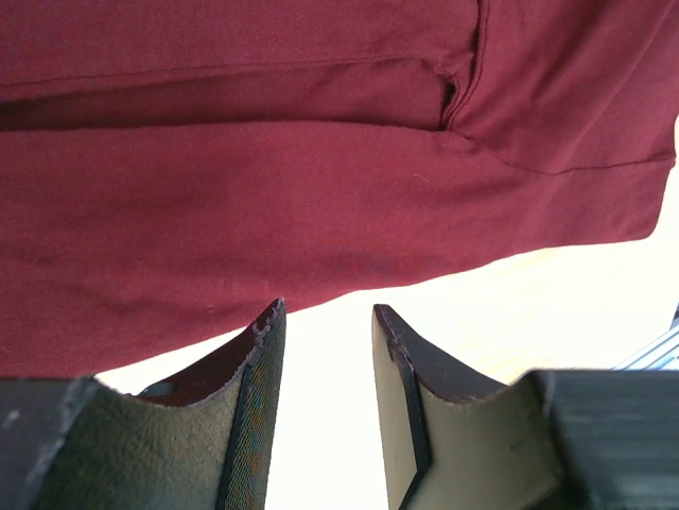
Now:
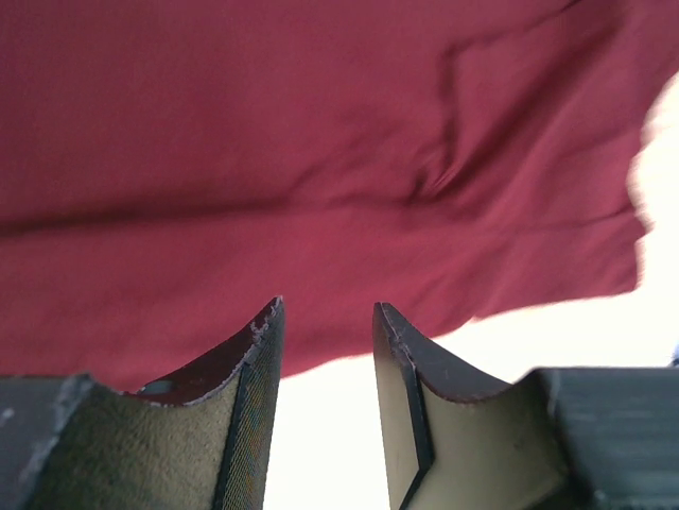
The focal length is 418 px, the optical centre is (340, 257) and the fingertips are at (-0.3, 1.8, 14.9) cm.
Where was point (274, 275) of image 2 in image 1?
[273, 203]
